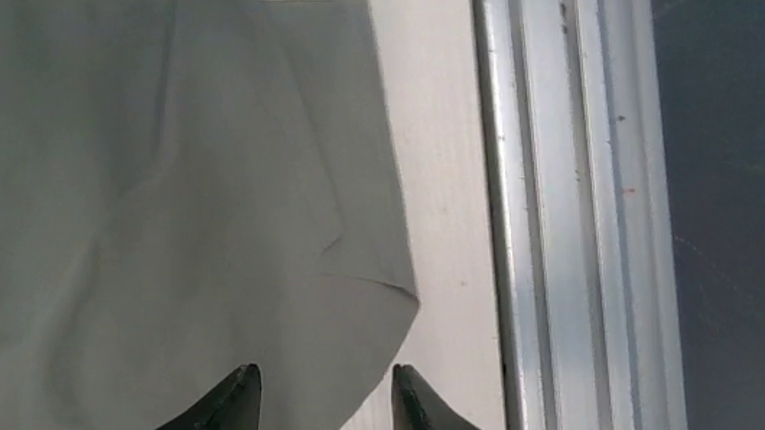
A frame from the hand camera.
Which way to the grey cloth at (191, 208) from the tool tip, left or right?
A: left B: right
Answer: A
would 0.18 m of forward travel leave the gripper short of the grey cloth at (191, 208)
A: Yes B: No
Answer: B
